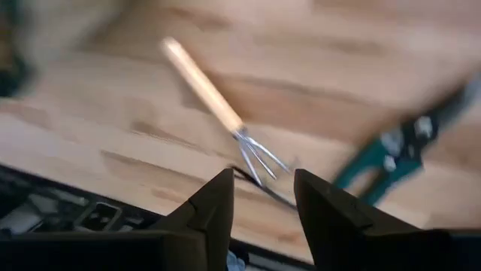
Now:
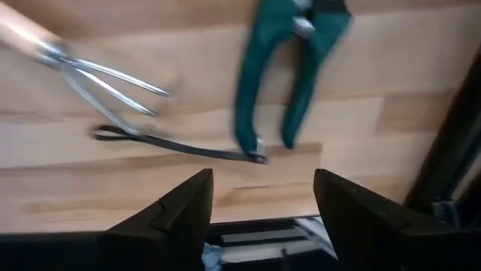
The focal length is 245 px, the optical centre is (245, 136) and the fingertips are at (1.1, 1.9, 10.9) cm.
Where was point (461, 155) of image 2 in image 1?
out of view
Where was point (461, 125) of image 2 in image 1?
out of view
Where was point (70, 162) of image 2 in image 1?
[200, 178]
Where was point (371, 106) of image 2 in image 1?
[418, 217]
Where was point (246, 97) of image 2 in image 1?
[338, 185]
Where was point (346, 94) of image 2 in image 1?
[402, 205]
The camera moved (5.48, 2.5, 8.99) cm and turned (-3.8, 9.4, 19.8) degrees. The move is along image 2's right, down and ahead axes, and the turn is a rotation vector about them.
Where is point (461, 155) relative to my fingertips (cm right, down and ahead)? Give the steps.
Same point in image 1: out of view, so can't triangulate
Depth ≈ 17.7 cm
Right of the camera ≈ 15.8 cm
Down from the camera ≈ 1.4 cm
Offset = (right, down, depth) − fingertips = (15.8, 1.4, 17.7) − (1.1, 1.9, 10.9) = (14.7, -0.5, 6.8) cm
Would the fingertips close on that exact spot? no
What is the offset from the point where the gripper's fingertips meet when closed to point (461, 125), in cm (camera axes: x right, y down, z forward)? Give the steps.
Same point in image 1: out of view, so can't triangulate
Depth ≈ 17.0 cm
Right of the camera ≈ 15.2 cm
Down from the camera ≈ -0.8 cm
Offset = (right, down, depth) − fingertips = (15.2, -0.8, 17.0) − (1.1, 1.9, 10.9) = (14.1, -2.7, 6.1) cm
Would the fingertips close on that exact spot? no
